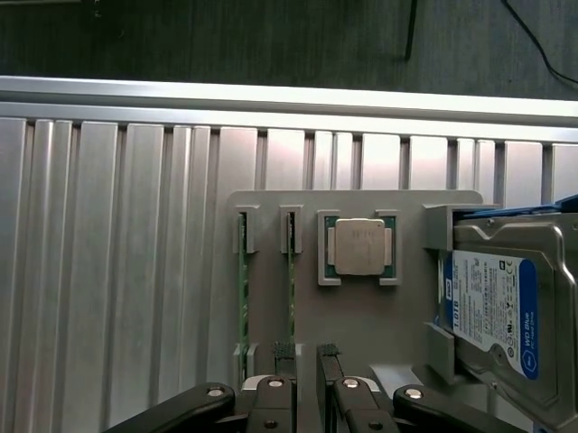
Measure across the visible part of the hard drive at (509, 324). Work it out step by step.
Actual size ≈ 9.9 cm
Opposite edges: (509, 216), (509, 400)
Size in pixels = 400 - 216 = 184 px
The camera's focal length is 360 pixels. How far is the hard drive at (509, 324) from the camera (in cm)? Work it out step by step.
Distance from the camera = focal length * actual size / size in pixels = 360 * 9.9 / 184 = 19.4 cm
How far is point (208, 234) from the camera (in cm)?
29.5
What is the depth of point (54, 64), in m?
1.150
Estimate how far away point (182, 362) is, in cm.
29.1
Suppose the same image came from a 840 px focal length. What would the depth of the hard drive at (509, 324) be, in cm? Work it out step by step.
Distance from the camera = focal length * actual size / size in pixels = 840 * 9.9 / 184 = 45.2 cm
